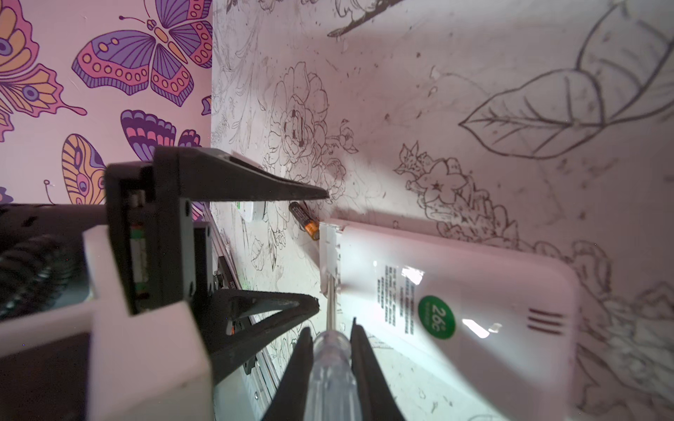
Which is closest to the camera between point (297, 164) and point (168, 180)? Point (168, 180)
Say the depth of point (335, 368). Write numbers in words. Seven centimetres
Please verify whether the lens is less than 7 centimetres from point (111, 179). No
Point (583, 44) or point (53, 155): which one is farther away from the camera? Point (53, 155)
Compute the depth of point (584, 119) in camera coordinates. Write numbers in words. Seven centimetres
